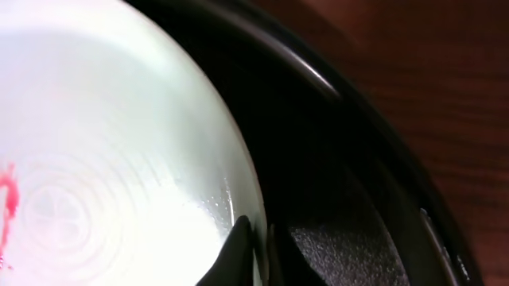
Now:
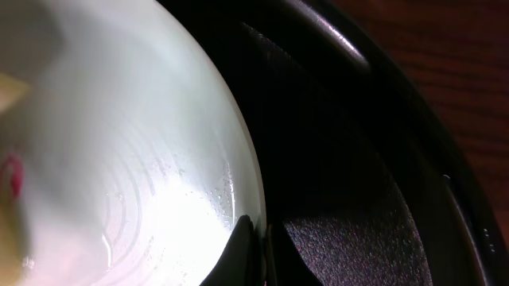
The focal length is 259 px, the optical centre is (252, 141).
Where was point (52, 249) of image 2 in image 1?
out of view
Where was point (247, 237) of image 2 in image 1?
on the gripper
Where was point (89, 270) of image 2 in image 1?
out of view
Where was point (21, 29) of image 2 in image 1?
out of view
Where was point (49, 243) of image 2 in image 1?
out of view
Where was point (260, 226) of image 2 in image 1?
on the gripper
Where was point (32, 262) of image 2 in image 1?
out of view
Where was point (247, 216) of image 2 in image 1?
on the gripper
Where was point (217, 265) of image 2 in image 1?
on the gripper
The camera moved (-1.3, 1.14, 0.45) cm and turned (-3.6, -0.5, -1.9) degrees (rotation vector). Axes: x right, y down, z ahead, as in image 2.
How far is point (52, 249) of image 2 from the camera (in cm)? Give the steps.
Match in image 1: out of view, so can't triangulate
Depth ≈ 10.8 cm
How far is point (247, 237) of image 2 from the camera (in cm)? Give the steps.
Match in image 1: it moves with the camera, so can't triangulate
Depth ≈ 7.6 cm
